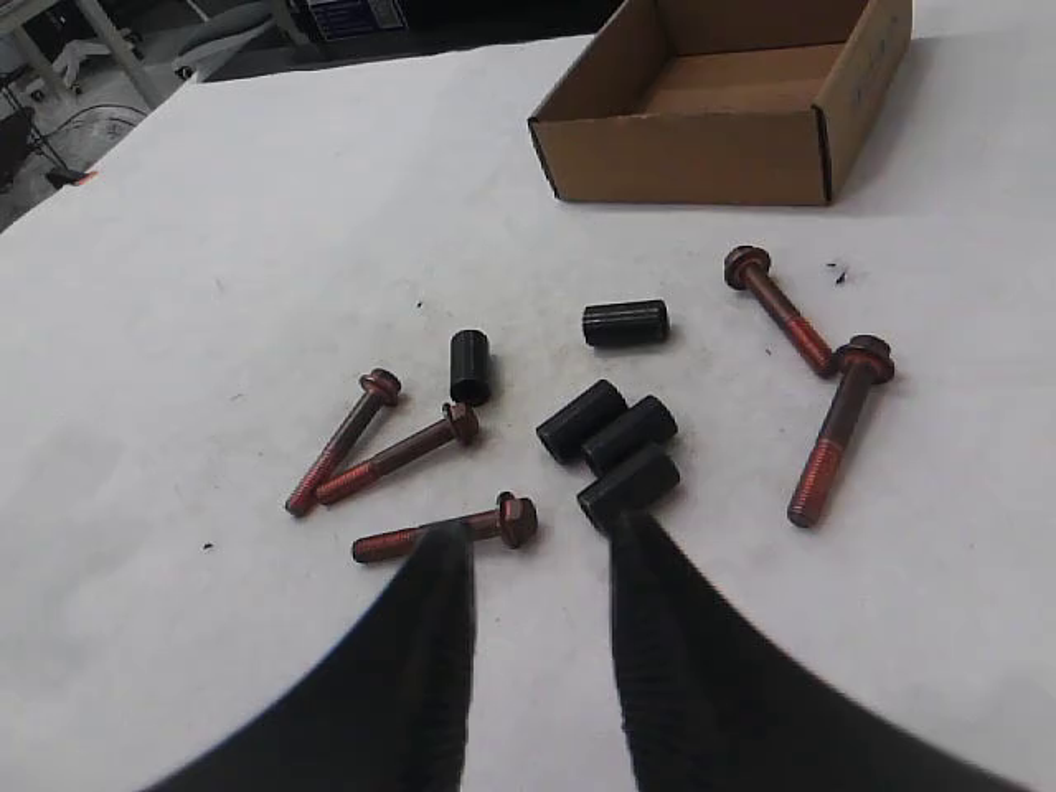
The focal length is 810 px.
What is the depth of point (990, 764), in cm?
18.8
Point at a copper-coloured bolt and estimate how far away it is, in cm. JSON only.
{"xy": [459, 424], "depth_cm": 30.9}
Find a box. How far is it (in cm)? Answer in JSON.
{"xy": [614, 136], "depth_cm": 36.6}
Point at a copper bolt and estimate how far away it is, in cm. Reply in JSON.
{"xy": [746, 263], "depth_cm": 31.9}
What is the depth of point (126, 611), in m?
0.316
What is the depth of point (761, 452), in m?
0.268
